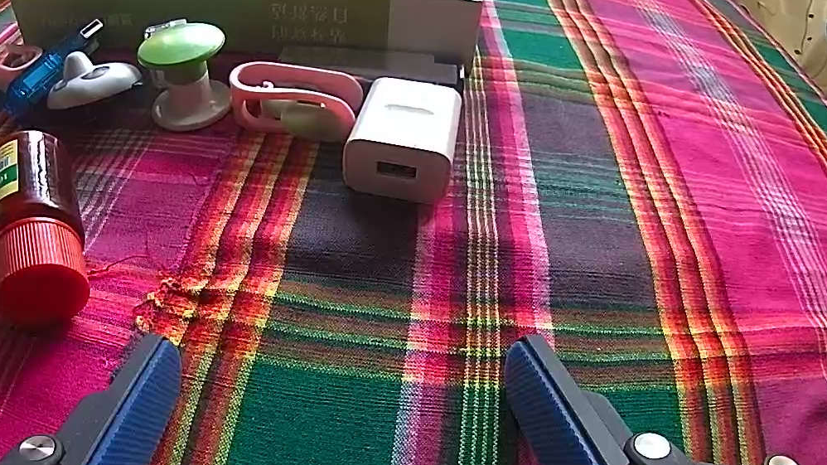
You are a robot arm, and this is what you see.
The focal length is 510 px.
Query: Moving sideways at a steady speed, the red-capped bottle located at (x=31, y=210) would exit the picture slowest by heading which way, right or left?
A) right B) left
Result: A
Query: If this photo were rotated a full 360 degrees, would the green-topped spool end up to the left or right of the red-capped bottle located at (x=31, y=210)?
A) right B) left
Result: A
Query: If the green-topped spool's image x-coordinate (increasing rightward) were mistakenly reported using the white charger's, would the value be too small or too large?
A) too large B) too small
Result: A
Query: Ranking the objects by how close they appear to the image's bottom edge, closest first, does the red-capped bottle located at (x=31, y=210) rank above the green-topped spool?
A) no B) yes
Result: B
